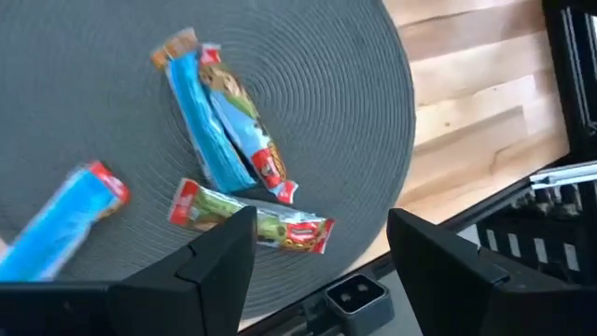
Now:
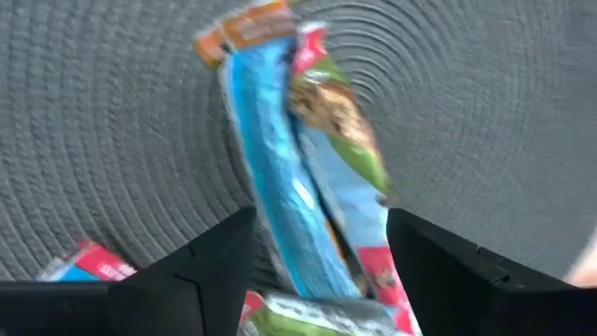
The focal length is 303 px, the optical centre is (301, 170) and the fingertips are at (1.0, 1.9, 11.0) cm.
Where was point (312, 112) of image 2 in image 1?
[213, 82]
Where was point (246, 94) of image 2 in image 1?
[179, 77]
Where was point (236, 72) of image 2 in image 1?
[173, 68]
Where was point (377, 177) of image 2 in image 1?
[252, 113]
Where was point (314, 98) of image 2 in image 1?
[213, 75]
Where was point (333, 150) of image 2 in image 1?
[227, 101]
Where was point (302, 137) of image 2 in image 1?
[211, 97]
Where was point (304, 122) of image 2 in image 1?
[210, 88]
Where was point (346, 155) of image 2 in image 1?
[234, 103]
